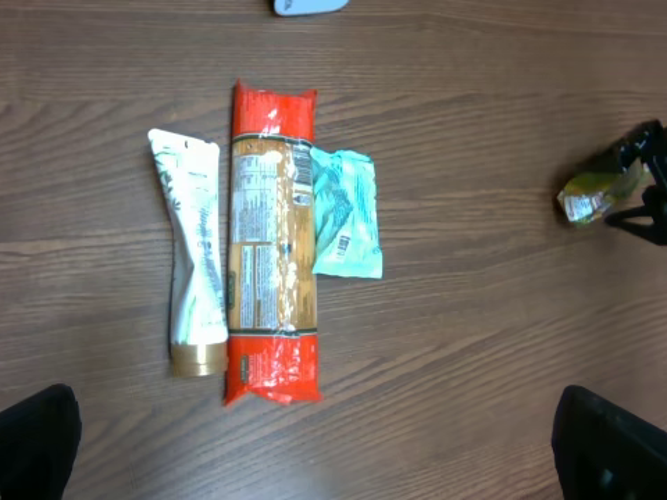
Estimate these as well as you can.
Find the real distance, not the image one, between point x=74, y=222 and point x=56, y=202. 24 millimeters
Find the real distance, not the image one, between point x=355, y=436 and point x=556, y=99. 493 millimeters
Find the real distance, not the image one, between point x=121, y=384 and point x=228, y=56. 332 millimeters
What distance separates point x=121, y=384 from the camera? 382 millimeters
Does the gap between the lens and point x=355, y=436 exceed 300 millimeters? yes
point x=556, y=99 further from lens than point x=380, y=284 yes
